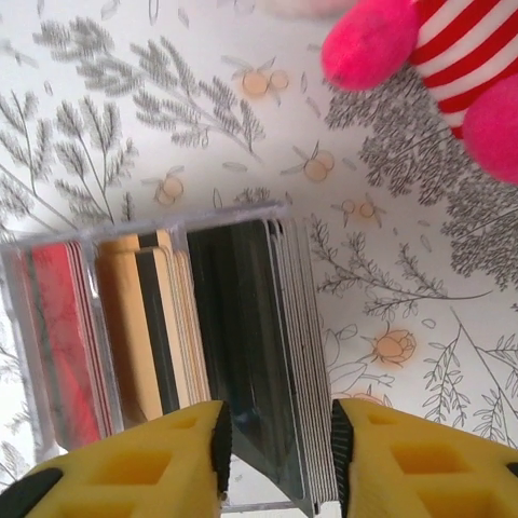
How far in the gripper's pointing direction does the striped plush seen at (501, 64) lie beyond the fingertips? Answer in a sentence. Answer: Counting only the direction the gripper points, the striped plush seen at (501, 64) is ahead of the jaw tips by 0.091 metres.
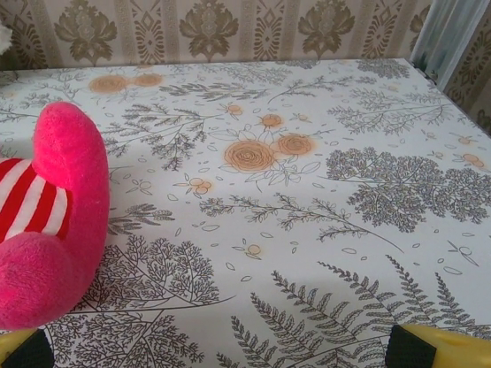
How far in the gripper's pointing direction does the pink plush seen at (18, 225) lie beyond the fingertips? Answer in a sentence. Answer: Counting only the direction the gripper points, the pink plush seen at (18, 225) is ahead of the jaw tips by 0.068 metres.
